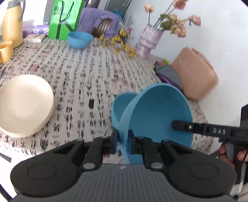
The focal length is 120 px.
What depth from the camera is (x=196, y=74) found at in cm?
55.8

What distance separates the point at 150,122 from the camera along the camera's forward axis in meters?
0.201

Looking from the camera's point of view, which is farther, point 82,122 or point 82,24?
point 82,24

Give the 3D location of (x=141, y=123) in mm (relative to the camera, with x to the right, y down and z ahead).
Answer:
(29, 34, 193)

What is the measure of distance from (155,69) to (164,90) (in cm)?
55.6

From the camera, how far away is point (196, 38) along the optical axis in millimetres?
675

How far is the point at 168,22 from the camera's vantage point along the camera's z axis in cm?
55.4

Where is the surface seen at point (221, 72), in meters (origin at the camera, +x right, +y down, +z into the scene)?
(0.607, -0.193, 0.513)

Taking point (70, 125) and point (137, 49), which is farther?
point (137, 49)

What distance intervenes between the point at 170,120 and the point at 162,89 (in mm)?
67

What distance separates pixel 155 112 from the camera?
20.1 cm

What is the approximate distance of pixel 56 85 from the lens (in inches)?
13.58

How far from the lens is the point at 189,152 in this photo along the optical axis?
69 millimetres

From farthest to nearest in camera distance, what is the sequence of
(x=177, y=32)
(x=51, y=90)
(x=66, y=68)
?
(x=177, y=32) → (x=66, y=68) → (x=51, y=90)

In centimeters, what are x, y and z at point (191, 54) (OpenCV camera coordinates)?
(42.7, -30.8, 58.5)

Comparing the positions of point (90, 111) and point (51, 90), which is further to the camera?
point (90, 111)

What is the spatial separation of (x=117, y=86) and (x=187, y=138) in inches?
13.42

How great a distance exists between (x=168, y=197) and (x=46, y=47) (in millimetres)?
693

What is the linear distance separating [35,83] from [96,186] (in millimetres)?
363

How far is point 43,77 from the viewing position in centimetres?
34.1

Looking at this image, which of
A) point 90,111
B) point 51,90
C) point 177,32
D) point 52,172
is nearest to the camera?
point 52,172

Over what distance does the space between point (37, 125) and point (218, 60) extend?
0.940 metres

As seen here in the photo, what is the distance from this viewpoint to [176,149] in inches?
3.14
